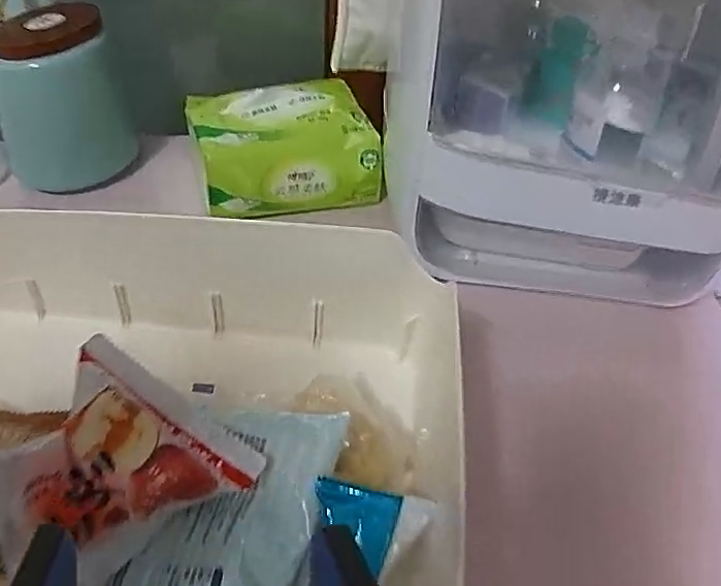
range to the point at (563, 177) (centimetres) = 33.6
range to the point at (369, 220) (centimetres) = 45.8
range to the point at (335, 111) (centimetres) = 43.5
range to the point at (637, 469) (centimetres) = 33.9
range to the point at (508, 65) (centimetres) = 31.6
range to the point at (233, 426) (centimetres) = 26.6
